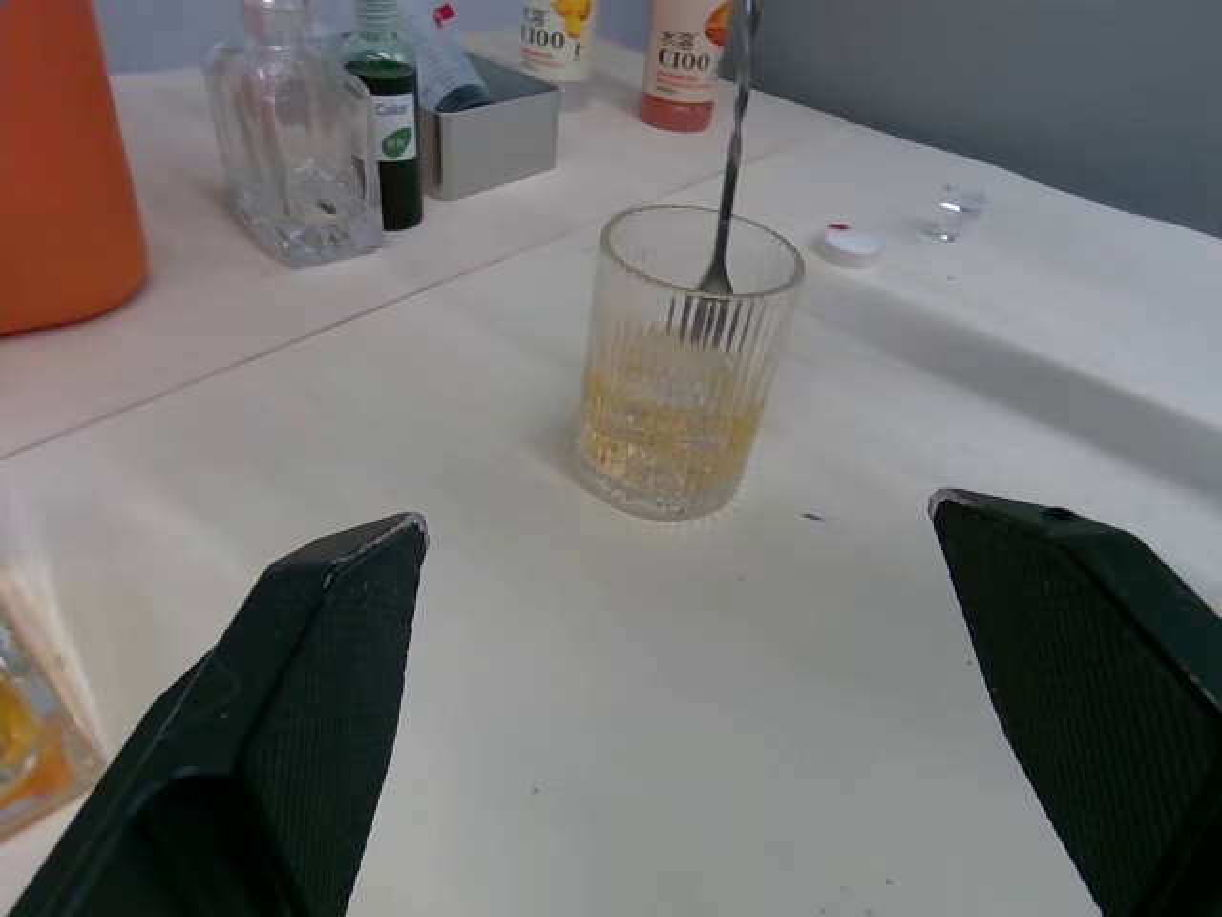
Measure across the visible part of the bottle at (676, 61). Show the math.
True span ≈ 5.6 cm
Edge pixels: (648, 58), (717, 67)
Apparent span = √((717 - 648)² + (67 - 58)²) = 70 px
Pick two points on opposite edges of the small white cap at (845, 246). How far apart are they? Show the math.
True span ≈ 3.7 cm
Edge pixels: (822, 236), (876, 260)
Apparent span = √((876 - 822)² + (260 - 236)²) = 59 px
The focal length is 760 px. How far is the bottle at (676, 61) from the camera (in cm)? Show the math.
Depth = focal length × true span / apparent span = 760 × 5.6 / 70 = 60.8 cm
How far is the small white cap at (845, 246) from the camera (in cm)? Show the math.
Depth = focal length × true span / apparent span = 760 × 3.7 / 59 = 47.7 cm
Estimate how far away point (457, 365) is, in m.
0.35
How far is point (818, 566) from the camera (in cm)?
27.5
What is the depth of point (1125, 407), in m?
0.38
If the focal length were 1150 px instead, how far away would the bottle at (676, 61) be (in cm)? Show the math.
Depth = focal length × true span / apparent span = 1150 × 5.6 / 70 = 92.0 cm
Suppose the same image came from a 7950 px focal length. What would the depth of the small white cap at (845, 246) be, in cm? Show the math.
Depth = focal length × true span / apparent span = 7950 × 3.7 / 59 = 498.6 cm
